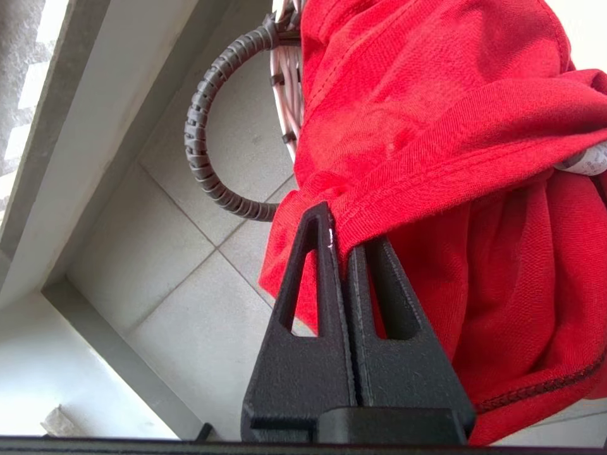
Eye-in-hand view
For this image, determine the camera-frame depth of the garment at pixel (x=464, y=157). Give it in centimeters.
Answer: Its depth is about 11.7 centimeters.
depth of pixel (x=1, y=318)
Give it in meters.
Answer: Maybe 1.107 meters.
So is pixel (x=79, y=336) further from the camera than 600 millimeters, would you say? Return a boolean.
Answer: true
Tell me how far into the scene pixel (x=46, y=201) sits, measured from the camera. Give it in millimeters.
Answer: Maybe 696 millimeters.
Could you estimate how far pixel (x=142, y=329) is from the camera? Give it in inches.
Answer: I'd say 46.4 inches.
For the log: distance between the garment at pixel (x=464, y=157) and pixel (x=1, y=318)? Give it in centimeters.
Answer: They're about 135.0 centimeters apart.
